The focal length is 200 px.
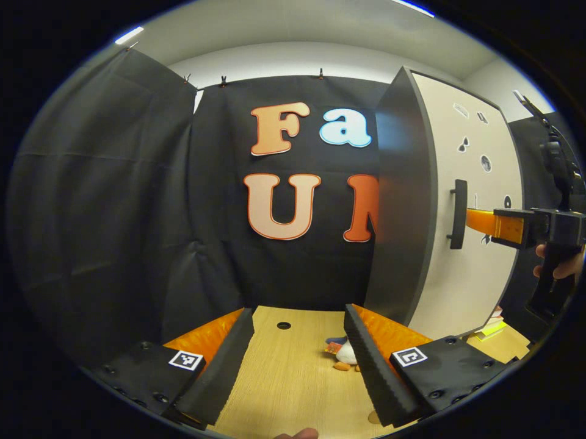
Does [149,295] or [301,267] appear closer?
[149,295]

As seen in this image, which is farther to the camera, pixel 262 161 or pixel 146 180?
pixel 262 161

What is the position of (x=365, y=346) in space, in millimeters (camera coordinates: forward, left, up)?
(84, -41, -82)

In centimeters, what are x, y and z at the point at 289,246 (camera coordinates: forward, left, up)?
(84.5, 1.5, -13.0)

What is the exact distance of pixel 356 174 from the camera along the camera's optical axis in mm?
783

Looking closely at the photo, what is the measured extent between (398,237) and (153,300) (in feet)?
2.924

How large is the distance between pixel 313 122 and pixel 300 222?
0.526m

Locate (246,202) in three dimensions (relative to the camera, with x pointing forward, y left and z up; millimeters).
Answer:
(857, 205, 85)

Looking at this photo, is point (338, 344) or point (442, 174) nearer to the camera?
point (442, 174)

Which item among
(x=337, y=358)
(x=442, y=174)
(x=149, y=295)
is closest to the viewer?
(x=442, y=174)

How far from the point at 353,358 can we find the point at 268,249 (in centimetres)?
61.6

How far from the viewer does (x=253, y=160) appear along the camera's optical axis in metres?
0.833

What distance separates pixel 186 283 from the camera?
73.1 cm

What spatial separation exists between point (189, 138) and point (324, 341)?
1097 millimetres

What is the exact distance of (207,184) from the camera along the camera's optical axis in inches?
31.91

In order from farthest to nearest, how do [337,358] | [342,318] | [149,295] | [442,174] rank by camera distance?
[342,318]
[149,295]
[337,358]
[442,174]

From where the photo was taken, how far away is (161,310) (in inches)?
23.36

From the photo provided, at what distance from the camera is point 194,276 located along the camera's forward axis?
0.772 m

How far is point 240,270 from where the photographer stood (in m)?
0.915

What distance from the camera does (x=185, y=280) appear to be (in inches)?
28.80

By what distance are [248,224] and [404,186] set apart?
658mm

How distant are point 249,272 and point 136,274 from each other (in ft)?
1.727

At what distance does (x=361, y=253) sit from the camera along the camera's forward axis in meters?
0.805
